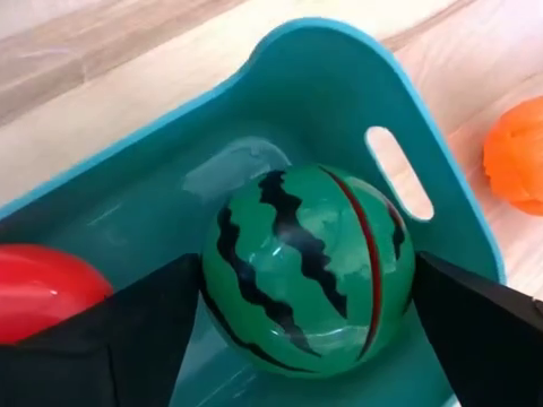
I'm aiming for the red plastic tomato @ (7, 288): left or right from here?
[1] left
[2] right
1
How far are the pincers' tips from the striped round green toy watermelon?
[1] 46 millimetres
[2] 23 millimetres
2
